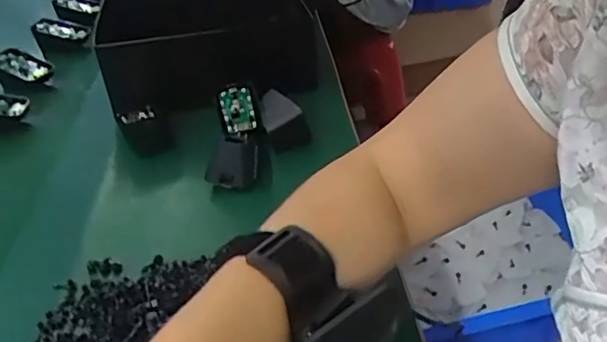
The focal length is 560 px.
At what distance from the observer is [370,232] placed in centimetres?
33.2

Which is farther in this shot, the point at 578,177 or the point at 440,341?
the point at 440,341

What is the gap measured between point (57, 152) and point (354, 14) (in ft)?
2.454

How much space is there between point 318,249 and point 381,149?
0.077m

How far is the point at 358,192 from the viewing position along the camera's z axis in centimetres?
33.2

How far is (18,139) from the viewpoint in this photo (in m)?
0.637

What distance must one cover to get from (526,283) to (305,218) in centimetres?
49.7

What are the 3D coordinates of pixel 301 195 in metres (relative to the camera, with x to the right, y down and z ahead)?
(0.000, 0.014, 0.338)

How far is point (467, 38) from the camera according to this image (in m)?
1.717

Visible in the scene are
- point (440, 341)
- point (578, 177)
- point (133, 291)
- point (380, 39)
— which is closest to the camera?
point (578, 177)

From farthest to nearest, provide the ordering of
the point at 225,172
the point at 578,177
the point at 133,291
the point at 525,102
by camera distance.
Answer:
the point at 225,172 > the point at 133,291 > the point at 525,102 > the point at 578,177

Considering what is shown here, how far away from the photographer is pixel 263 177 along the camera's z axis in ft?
1.694

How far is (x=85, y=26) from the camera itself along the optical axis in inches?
32.18

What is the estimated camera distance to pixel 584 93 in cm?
21.8

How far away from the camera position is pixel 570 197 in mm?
237

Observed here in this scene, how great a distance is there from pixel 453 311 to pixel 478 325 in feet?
0.433

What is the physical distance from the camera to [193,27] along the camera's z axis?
0.772m

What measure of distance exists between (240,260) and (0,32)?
133.0cm

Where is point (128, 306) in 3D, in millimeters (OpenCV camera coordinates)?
(-116, 91, 401)

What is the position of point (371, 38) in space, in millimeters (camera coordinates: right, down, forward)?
(160, -312, 1297)

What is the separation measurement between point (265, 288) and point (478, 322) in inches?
15.00

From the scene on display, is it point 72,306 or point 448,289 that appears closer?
point 72,306

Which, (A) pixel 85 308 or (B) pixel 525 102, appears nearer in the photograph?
(B) pixel 525 102
